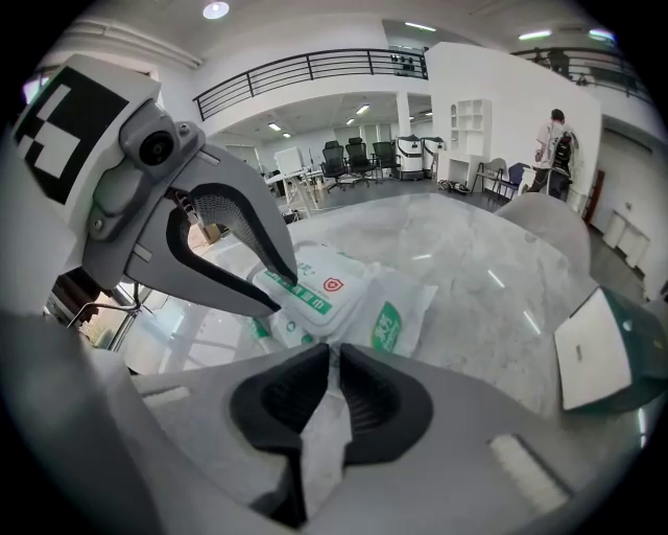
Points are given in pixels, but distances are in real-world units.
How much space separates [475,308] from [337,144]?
14.848 feet

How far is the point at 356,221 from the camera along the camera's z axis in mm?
329

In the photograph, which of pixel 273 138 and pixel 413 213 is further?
pixel 273 138

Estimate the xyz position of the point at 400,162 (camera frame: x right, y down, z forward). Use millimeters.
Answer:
(1713, -2706, 3508)

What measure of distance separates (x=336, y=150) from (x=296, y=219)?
2514mm

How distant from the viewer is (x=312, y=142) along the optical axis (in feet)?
17.916

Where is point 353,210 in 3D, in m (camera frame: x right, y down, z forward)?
(0.046, -0.138, 0.378)

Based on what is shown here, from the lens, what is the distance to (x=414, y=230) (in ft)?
0.856

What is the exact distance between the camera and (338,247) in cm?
26.1

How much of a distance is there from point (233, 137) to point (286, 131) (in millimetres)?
2068

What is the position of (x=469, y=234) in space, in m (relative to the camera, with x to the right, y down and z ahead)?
(0.237, -0.055, 0.225)

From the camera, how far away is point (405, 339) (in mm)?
110

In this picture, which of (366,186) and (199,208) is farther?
(366,186)

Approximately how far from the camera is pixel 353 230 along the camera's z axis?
0.976ft

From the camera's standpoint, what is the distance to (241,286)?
0.315ft

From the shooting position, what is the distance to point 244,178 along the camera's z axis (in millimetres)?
92

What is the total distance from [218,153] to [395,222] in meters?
0.296

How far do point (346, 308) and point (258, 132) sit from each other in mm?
6961

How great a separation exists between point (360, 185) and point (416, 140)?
189.7cm

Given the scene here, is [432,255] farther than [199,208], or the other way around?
[432,255]

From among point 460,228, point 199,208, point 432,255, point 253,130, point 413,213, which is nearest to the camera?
point 199,208

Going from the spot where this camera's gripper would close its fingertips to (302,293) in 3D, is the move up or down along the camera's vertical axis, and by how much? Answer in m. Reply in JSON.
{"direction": "up", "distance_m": 0.030}

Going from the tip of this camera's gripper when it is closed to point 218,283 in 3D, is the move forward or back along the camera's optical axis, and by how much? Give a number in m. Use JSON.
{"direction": "back", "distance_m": 0.023}

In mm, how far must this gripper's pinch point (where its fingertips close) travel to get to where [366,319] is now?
35

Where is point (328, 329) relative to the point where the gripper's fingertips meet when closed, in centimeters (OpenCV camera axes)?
(0.2, -0.5, 0.7)

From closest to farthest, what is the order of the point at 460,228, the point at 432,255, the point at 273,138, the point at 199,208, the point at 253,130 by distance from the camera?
the point at 199,208 → the point at 432,255 → the point at 460,228 → the point at 253,130 → the point at 273,138

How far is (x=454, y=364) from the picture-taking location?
0.320 feet
